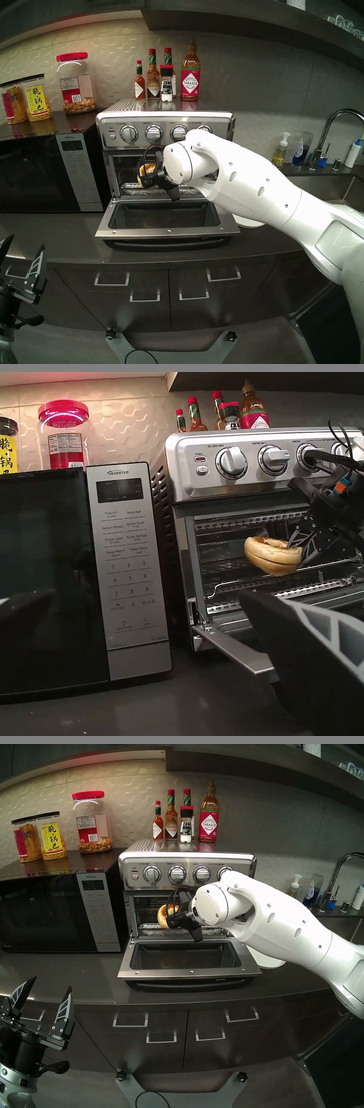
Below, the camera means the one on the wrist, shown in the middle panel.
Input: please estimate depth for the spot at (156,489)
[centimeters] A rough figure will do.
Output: The camera is 48 cm from the spot at (156,489).
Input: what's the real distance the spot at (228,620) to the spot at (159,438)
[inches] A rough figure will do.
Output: Roughly 21 in.
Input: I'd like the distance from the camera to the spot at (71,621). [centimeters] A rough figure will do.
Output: 37 cm or so.
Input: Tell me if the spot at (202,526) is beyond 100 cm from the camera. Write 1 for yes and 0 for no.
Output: 0
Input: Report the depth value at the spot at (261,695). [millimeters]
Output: I'd say 348 mm.
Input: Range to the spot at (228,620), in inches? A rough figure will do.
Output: Approximately 18 in.
